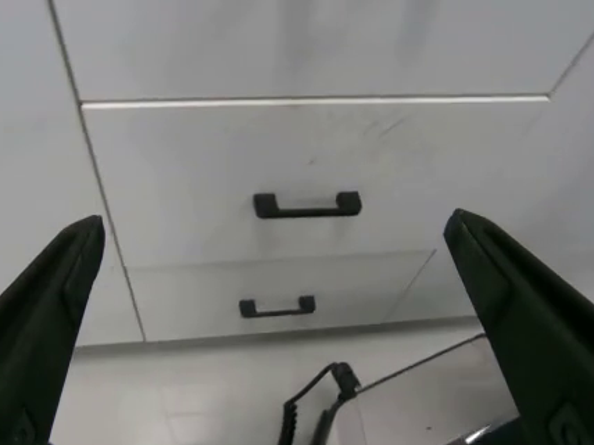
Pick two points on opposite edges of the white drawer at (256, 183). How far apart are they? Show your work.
Actual size ≈ 36.4 cm
Edges: (104, 186), (483, 179)
Size in the image = √((483 - 104)² + (186 - 179)²) = 379 px
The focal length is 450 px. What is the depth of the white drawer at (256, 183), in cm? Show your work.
Distance = focal length × actual size / size in the image = 450 × 36.4 / 379 = 43.2 cm
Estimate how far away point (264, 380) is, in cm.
77.2
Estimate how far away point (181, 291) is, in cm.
56.0
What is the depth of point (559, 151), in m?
0.44
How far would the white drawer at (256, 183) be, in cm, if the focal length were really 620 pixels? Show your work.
Distance = focal length × actual size / size in the image = 620 × 36.4 / 379 = 59.5 cm
